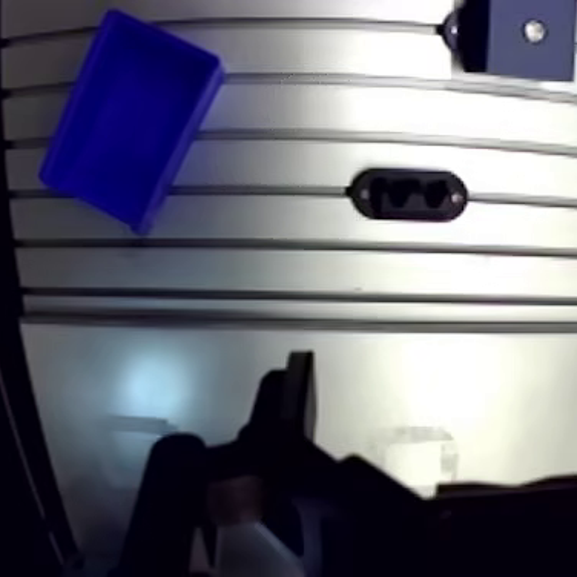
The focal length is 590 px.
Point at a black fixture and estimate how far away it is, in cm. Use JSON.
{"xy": [410, 195], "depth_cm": 50.5}
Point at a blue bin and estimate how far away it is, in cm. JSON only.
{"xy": [129, 118], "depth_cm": 48.3}
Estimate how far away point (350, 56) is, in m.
0.478
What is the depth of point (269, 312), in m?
0.557
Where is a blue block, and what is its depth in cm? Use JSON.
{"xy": [520, 37], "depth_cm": 41.2}
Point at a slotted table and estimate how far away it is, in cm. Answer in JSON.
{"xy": [369, 330], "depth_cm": 55.6}
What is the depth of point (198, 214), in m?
0.520
